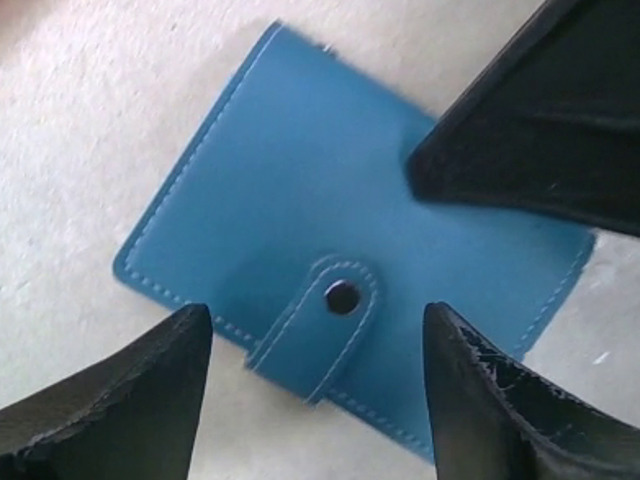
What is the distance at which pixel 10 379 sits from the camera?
183 millimetres

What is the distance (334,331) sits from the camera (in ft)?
0.539

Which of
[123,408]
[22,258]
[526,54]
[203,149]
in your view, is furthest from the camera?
[22,258]

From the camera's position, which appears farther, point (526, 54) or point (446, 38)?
point (446, 38)

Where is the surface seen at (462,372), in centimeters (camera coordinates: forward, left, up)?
(10.2, -2.3, -2.1)

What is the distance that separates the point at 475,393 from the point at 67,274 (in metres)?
0.128

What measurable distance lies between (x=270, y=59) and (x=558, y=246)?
9.1cm

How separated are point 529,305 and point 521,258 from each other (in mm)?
13

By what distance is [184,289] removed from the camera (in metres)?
0.161

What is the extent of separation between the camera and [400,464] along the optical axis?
0.193 m

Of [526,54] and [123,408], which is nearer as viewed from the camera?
[123,408]

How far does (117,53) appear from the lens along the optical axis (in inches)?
6.78

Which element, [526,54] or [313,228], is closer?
[526,54]

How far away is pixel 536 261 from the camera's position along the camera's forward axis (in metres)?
0.169

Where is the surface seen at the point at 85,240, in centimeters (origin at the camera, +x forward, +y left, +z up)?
(17.9, 6.4, 0.0)

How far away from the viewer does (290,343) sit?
0.164 m

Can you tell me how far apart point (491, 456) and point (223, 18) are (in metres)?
0.135

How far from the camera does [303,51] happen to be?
16.1cm

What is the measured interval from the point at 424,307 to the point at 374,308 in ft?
0.046

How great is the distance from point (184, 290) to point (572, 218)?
3.67 inches

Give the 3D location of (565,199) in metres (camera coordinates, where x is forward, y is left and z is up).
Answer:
(0.132, -0.052, 0.009)

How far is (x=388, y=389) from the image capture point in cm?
17.0

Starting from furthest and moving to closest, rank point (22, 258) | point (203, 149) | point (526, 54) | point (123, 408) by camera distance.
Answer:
point (22, 258), point (203, 149), point (526, 54), point (123, 408)
